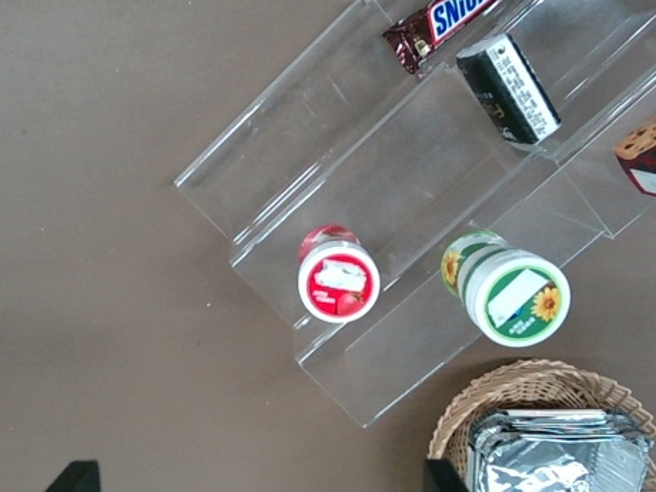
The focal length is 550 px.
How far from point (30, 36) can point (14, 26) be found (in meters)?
0.01

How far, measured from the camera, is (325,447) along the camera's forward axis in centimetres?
59.1

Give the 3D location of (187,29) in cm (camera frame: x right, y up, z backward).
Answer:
(-12.5, 19.1, -48.8)

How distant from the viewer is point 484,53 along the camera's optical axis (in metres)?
0.37

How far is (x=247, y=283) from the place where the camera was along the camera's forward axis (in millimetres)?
542

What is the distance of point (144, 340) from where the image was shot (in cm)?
54.9

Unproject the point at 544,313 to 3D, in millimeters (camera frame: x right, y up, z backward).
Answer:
(122, -38, -317)

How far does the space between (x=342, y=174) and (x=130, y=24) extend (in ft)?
0.76

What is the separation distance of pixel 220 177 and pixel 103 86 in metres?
0.13

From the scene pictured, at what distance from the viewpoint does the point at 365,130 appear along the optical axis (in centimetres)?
51.9

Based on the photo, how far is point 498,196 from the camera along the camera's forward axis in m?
0.45

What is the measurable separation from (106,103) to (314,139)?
0.19 metres

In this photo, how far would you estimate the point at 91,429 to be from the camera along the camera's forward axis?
22.37 inches

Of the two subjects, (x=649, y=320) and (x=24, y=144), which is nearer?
(x=24, y=144)

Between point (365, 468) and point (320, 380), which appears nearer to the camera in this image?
point (320, 380)

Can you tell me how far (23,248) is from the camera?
520 mm

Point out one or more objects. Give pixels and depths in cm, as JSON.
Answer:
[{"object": "red-topped bottle", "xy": [335, 277], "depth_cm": 37.0}, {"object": "green gum", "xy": [506, 288], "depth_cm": 31.4}]

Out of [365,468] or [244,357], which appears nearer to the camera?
[244,357]
